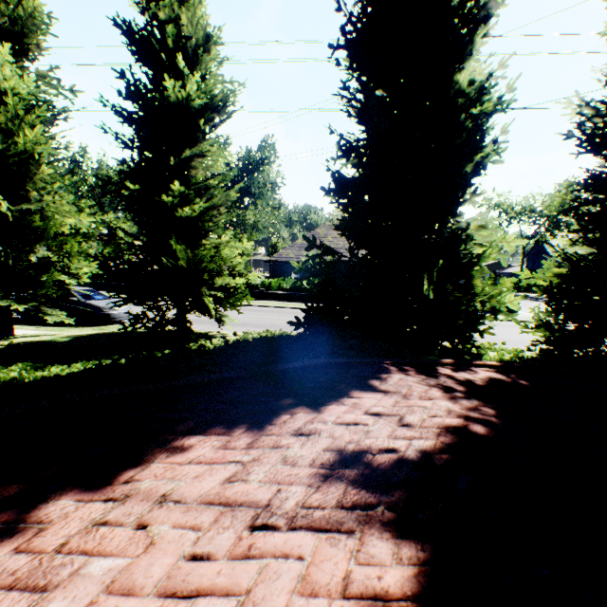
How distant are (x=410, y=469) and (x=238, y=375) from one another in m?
2.25

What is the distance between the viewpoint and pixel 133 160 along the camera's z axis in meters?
6.70

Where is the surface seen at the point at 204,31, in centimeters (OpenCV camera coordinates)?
(-228, -624, 697)

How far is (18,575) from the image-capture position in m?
1.37

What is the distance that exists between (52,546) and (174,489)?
60 cm

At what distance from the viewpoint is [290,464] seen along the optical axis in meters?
2.22

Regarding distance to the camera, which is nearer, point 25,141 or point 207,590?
point 207,590

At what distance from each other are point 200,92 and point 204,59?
1.14m

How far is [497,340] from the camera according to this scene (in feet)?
46.9

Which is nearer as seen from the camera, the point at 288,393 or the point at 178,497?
the point at 178,497

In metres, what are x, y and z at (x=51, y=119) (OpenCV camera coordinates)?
(-6.93, -5.08, 8.35)

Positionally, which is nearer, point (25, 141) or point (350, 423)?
point (350, 423)

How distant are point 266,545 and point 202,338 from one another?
666 centimetres

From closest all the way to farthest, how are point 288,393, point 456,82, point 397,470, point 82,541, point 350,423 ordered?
1. point 82,541
2. point 397,470
3. point 350,423
4. point 288,393
5. point 456,82

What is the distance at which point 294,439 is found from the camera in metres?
2.54

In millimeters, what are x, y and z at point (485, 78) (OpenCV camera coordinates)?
(3399, -4215, 5680)

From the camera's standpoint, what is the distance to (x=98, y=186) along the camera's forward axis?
215 ft

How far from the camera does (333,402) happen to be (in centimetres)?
326

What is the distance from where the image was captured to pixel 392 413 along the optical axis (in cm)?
307

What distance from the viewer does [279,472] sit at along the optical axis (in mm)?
2127

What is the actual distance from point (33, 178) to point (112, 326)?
6.68m

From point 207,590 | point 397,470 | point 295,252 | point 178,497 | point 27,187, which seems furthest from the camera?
point 295,252

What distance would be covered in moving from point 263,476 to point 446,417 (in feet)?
6.42
